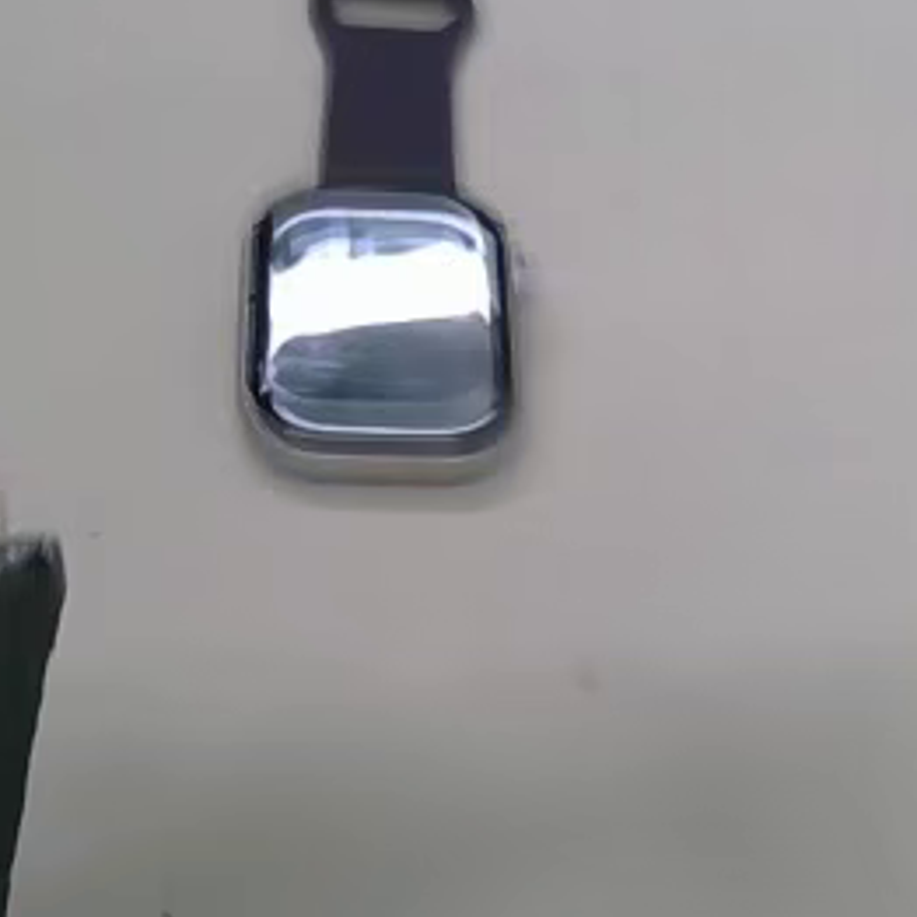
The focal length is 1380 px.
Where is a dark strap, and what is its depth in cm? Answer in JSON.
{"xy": [390, 5], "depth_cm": 21.0}
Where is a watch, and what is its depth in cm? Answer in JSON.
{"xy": [379, 379], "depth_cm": 16.3}
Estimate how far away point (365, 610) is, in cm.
14.7
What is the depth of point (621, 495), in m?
0.159
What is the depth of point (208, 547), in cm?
15.0
